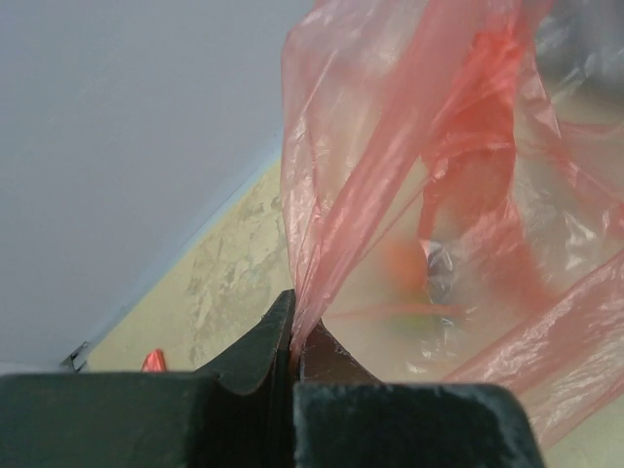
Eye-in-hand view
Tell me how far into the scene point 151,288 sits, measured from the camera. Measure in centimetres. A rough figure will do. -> 59
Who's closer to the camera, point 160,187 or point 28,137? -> point 28,137
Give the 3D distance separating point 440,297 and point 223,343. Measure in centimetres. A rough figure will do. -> 28
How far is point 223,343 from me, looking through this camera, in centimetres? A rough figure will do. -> 49
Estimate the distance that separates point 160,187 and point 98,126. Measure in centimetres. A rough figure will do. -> 12
